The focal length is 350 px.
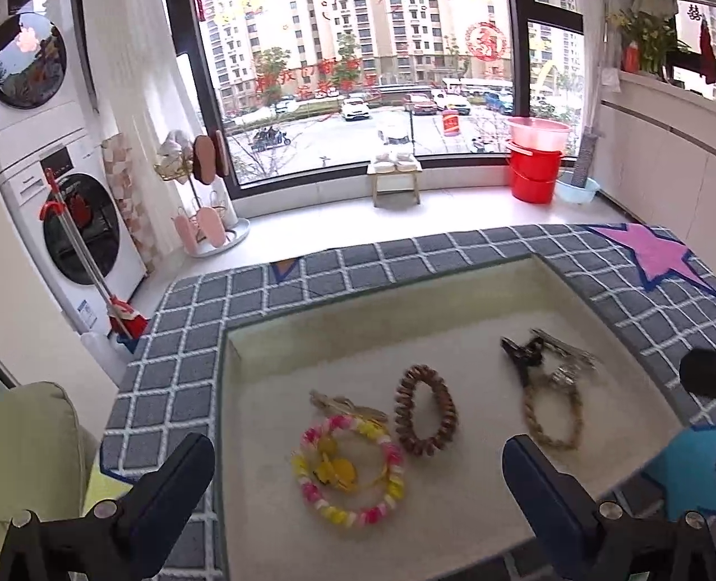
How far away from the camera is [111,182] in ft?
4.289

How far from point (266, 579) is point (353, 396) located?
0.448ft

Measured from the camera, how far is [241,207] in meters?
1.921

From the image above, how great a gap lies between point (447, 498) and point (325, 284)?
9.30 inches

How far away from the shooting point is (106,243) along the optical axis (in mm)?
1274

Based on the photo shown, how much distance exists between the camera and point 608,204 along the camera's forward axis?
168.3 cm

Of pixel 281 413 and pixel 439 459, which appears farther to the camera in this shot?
pixel 281 413

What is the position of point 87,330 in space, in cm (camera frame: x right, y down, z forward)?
(-108.0, 11.9, 106.4)

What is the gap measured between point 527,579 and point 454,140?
207.9cm

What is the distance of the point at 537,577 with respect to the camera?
0.384 feet

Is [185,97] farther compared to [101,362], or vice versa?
[185,97]

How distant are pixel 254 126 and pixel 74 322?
1.351 metres

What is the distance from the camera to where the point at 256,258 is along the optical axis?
5.095 ft

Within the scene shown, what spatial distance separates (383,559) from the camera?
141 mm

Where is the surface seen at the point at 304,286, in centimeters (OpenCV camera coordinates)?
(-5.5, -0.5, 35.2)

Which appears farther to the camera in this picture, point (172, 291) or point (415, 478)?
point (172, 291)

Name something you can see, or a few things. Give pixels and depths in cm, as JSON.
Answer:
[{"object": "shallow cream-lined tray", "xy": [388, 296], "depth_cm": 28.0}, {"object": "yellow clip", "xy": [335, 468], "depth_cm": 18.4}, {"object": "grey checked cloth", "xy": [175, 346], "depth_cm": 30.2}]

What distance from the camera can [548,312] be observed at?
27.7 cm
